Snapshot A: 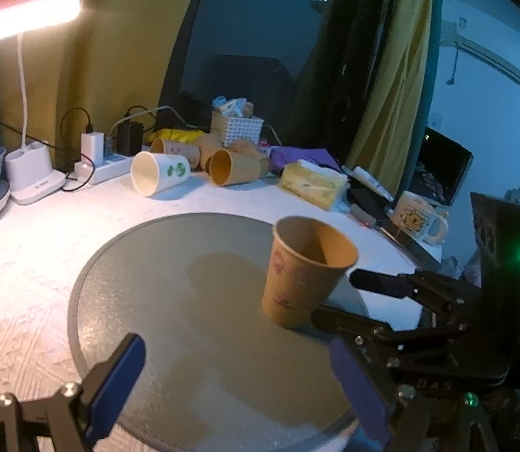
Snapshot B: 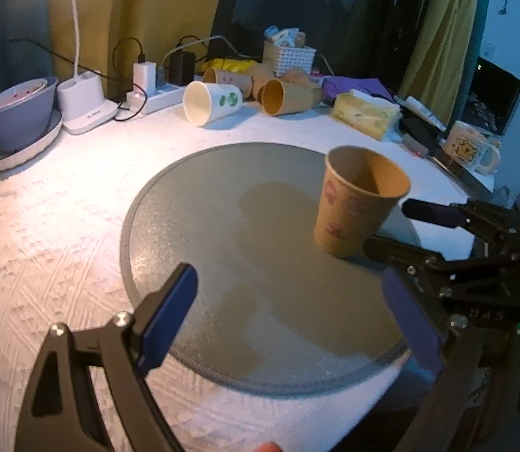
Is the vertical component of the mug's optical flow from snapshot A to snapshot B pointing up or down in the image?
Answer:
up
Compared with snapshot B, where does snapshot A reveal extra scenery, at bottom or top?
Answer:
top
